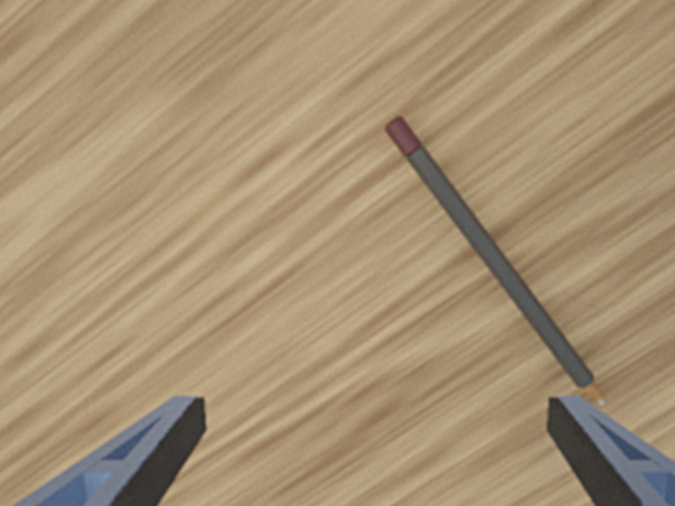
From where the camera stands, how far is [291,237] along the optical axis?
0.192 metres

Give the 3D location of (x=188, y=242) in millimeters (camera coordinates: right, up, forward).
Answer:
(-56, 4, 196)

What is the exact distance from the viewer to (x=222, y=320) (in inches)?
7.90

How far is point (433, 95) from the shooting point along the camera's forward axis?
17.8cm

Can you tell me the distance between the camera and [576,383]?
186 mm

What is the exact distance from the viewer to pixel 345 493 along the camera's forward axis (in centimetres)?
20.9

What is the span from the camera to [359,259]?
19.1 cm

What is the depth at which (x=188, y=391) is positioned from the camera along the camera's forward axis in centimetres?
20.7

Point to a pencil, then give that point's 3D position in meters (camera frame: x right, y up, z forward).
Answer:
(491, 254), at (0.057, -0.001, 0.178)

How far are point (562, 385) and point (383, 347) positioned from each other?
0.073m

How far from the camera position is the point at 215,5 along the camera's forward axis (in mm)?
180

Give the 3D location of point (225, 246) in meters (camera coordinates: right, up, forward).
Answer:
(-0.042, 0.002, 0.195)

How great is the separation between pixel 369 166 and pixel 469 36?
57 mm
